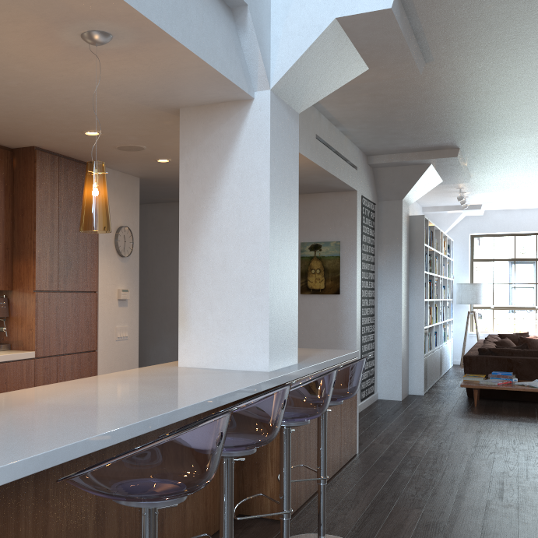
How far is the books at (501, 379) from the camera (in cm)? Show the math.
Endpoints: (484, 380), (517, 380)
Real span: about 41.3 cm
Span in pixels = 517 - 484 = 33 px
Focal length: about 690 px
Depth = focal length * real span / span in pixels = 690 * 41.3 / 33 = 863.5 cm
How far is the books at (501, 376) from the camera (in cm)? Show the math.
Endpoints: (487, 375), (516, 377)
Real span: about 36.7 cm
Span in pixels = sqrt((516 - 487)^2 + (377 - 375)^2) = 29 px
Depth = focal length * real span / span in pixels = 690 * 36.7 / 29 = 873.2 cm
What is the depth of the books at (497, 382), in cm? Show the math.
Endpoints: (479, 382), (512, 382)
Real span: about 39.6 cm
Span in pixels = 512 - 479 = 33 px
Depth = focal length * real span / span in pixels = 690 * 39.6 / 33 = 828.0 cm
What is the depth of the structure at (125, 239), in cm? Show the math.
Endpoints: (124, 225), (123, 257)
Real span: about 30.9 cm
Span in pixels = sqrt((124 - 123)^2 + (257 - 225)^2) = 32 px
Depth = focal length * real span / span in pixels = 690 * 30.9 / 32 = 666.3 cm
